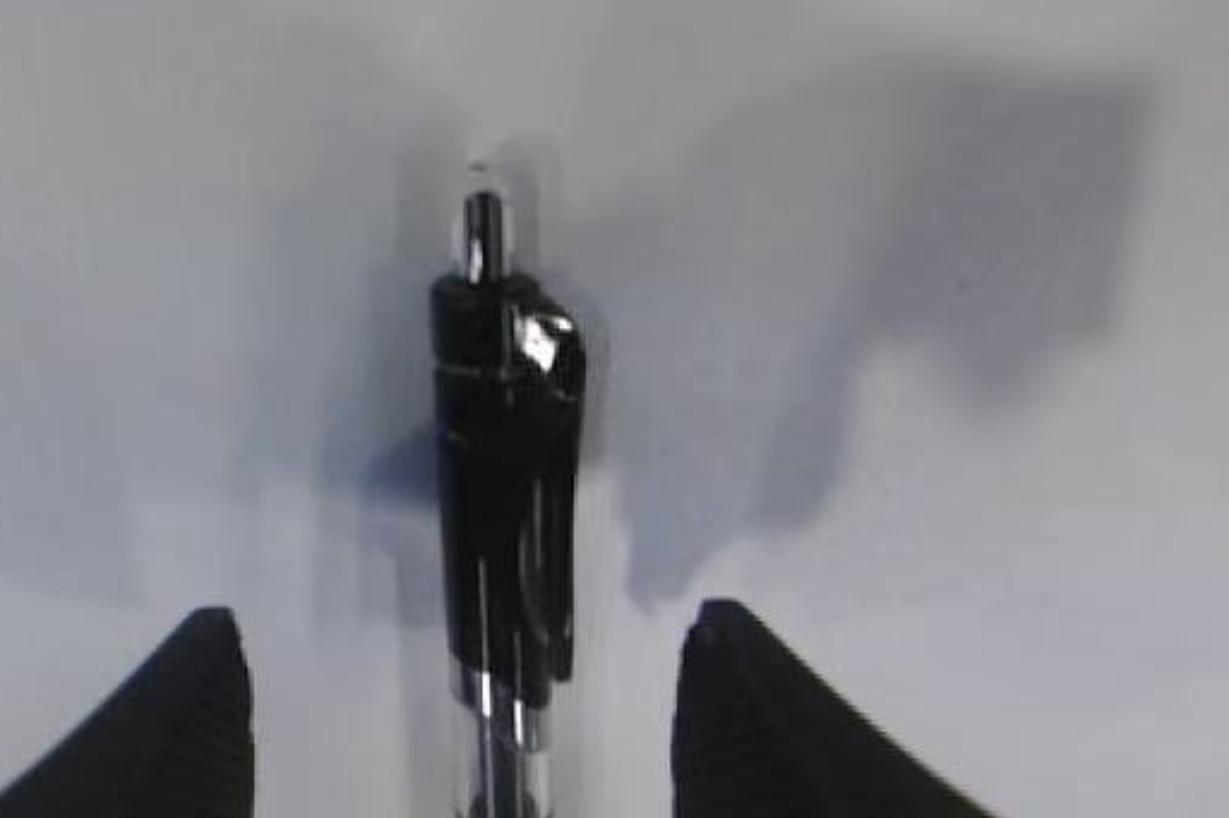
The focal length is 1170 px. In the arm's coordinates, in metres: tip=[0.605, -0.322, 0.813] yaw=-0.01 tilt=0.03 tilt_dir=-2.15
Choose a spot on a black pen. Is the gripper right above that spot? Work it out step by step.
Black pen: pixel (507, 581)
Going straight down, the gripper lands at: (456, 601)
Error right in the image ≈ 0.005 m
Error up in the image ≈ 0.003 m
Image right, in the arm's axes = (cos(yaw), sin(yaw)) = (cos(-0.01), sin(-0.01)) = (1.000, -0.010)
Image up, in the arm's axes = (-sin(yaw), cos(yaw)) = (0.010, 1.000)
Move = error right · image right + error up · image up = 0.005 · (1.000, -0.010) + 0.003 · (0.010, 1.000) = (0.005, 0.003) m
New position = tip + move = (0.605, -0.322) + (0.005, 0.003) = (0.610, -0.319) m
Length of the move = √(0.005² + 0.003²) = 0.006 m
Lined up (within 0.02 m)? 0.006 < 0.02, so yes
